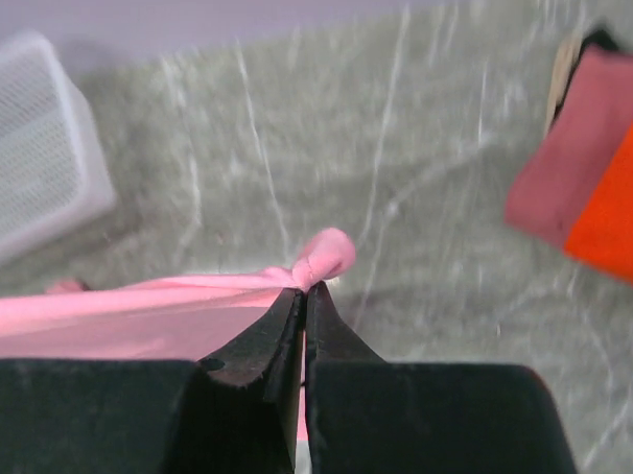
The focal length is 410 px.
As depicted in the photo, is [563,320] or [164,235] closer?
[563,320]

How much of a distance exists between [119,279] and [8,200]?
0.797ft

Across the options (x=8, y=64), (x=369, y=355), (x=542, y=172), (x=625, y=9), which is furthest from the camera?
(x=8, y=64)

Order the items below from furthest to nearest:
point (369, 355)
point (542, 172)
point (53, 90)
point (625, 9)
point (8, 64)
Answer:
point (53, 90)
point (8, 64)
point (625, 9)
point (542, 172)
point (369, 355)

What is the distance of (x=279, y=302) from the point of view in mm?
119

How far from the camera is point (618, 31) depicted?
0.478 meters

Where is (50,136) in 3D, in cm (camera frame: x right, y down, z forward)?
(-41.6, -15.8, 64.2)

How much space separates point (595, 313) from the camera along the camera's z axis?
0.438 meters

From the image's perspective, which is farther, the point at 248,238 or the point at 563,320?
the point at 248,238

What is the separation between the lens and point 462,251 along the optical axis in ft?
1.574

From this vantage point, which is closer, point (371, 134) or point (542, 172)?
point (542, 172)

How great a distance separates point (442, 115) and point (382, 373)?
1.728ft

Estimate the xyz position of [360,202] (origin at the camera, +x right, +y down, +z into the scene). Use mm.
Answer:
(56, -44, 517)

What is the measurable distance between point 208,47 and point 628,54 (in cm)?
52.3

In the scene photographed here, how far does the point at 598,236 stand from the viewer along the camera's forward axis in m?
0.366

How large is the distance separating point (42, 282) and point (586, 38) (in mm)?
772

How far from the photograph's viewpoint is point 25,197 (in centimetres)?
63.5

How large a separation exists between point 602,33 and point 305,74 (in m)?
0.345

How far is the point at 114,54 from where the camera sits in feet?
2.040

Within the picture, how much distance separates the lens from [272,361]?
0.077 metres

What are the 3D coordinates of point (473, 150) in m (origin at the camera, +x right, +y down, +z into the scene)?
(0.191, -0.105, 0.494)

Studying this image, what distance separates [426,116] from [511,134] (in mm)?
103

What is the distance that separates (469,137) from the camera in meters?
0.498
